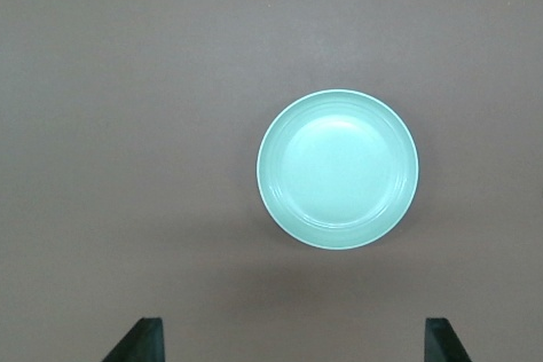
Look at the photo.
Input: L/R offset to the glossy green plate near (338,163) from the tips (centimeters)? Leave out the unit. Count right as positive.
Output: 3
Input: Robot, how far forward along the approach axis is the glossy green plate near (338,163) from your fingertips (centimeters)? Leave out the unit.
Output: 40
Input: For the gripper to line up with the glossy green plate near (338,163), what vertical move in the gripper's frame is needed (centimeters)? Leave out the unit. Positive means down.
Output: -2
